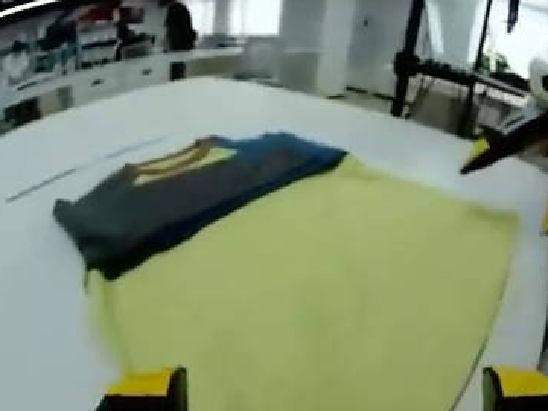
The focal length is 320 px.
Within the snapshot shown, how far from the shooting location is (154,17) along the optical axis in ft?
16.516

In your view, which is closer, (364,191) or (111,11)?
(364,191)

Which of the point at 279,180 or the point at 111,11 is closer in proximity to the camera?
the point at 279,180

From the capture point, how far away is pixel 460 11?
339.7 centimetres

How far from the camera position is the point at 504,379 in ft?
0.243

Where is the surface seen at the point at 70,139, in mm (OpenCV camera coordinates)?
(-418, -139, 553)

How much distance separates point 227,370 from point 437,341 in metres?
0.133

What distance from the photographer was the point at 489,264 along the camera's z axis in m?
0.238

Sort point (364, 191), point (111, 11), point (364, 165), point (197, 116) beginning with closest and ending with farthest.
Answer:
point (364, 191) < point (364, 165) < point (197, 116) < point (111, 11)

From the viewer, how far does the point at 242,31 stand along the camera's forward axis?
16.553 feet

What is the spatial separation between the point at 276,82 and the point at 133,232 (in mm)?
2187

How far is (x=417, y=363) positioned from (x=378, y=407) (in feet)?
0.134

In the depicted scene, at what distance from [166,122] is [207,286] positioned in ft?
1.538

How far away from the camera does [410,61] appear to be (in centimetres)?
76.2

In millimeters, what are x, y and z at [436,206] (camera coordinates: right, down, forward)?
(176, -1, 322)

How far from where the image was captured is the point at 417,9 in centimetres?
70.1

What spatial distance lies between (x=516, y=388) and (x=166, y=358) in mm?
175

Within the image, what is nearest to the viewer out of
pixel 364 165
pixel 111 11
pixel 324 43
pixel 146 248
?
pixel 146 248

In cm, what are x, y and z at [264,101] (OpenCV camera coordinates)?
(-2.9, -24.8, 74.6)

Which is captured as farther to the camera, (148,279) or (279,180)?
(279,180)

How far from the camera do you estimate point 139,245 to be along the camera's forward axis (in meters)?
0.248

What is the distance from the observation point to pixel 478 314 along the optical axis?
19.2 cm

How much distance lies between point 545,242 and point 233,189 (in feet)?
1.154
